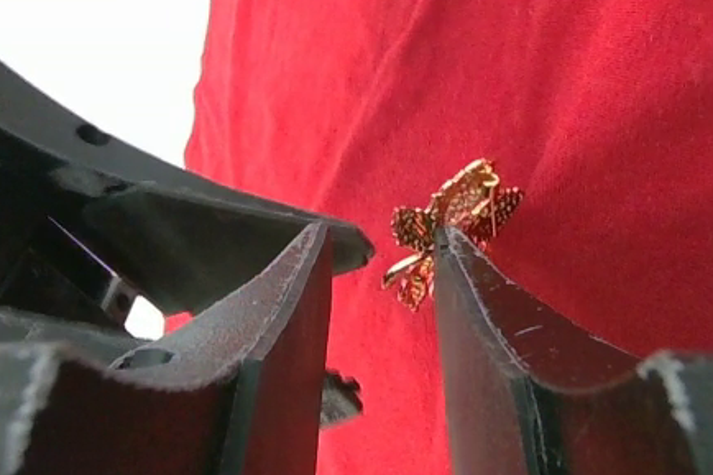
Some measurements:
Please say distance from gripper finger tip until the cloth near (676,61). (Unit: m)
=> about 0.074 metres
